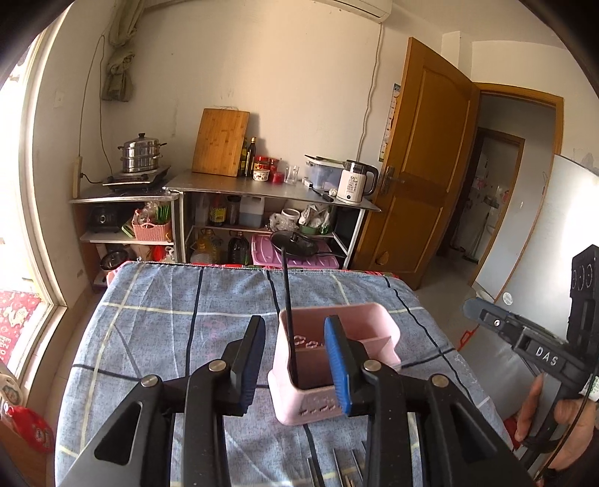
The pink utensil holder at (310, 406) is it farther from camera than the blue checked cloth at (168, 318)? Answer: nope
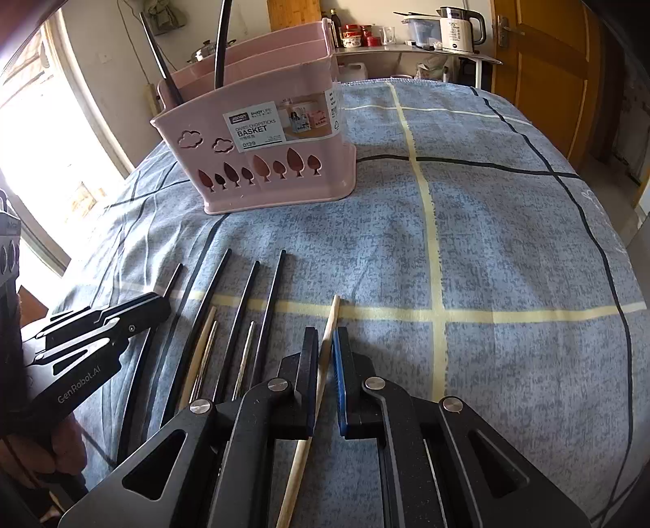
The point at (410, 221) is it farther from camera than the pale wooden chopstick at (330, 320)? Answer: yep
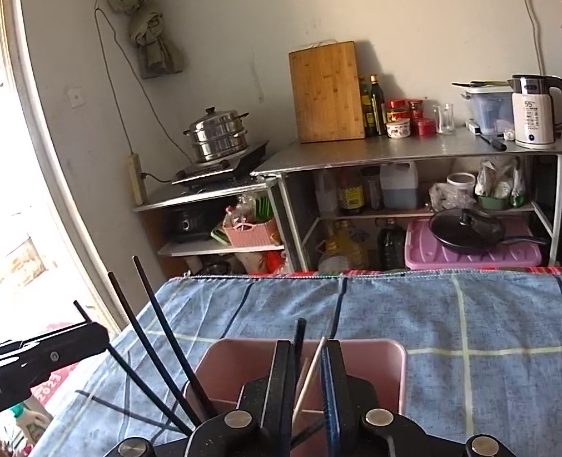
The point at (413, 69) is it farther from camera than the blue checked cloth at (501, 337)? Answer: yep
